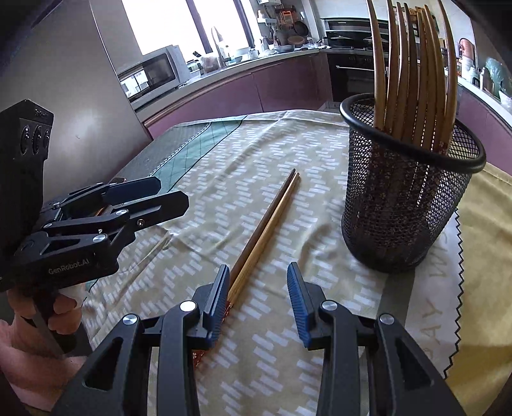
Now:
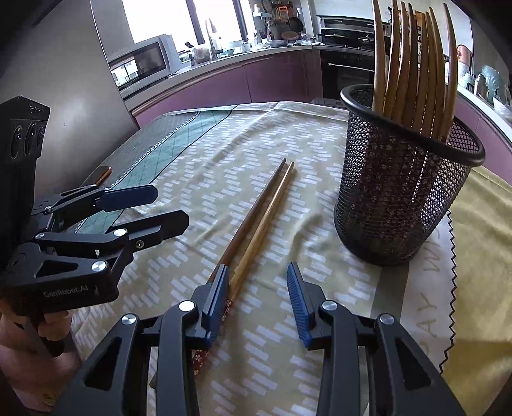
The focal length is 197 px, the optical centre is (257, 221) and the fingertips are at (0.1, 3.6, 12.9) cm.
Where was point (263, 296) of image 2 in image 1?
[272, 303]
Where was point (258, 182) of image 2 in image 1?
[268, 193]
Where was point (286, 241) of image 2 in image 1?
[295, 250]
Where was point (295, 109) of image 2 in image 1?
[303, 117]
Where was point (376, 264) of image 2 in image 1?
[382, 271]
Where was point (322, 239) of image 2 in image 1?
[329, 248]
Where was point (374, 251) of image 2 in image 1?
[380, 258]
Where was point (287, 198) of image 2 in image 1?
[296, 208]
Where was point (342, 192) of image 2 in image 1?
[348, 201]
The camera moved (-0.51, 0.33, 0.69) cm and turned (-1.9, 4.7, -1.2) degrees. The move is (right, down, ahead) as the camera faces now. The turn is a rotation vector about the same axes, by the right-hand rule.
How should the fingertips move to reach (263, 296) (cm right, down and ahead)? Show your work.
In image 1: (272, 303)
Lens distortion: small
With the camera's turn undone = (272, 303) rotated by (1.9, -4.7, 1.2) degrees = (254, 295)
Parallax in x = 254 - 263 = -9 px, too small to triangulate
Depth ≈ 12.2 cm
Right of the camera ≈ 0.4 cm
Down from the camera ≈ 4.9 cm
From the fingertips = (right, down, depth) - fingertips = (0.4, 4.9, 12.2) - (0.1, 3.6, 12.9) = (0.3, 1.3, -0.7) cm
Is that point where the fingertips would close? maybe
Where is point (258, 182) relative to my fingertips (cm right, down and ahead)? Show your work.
In image 1: (268, 193)
Lens distortion: small
With the camera's turn undone = (268, 193) rotated by (1.9, -4.7, 1.2) degrees = (252, 186)
Parallax in x = 252 - 258 = -6 px, too small to triangulate
Depth ≈ 19.0 cm
Right of the camera = (x - centre x) × depth / focal length = (258 - 257) × 19.0 / 197 = 0.1 cm
Down from the camera = (y - centre y) × depth / focal length = (182 - 221) × 19.0 / 197 = -3.8 cm
From the fingertips = (right, down, depth) - fingertips = (0.1, -3.8, 19.0) - (0.1, 3.6, 12.9) = (0.0, -7.4, 6.1) cm
Is that point where the fingertips would close? no
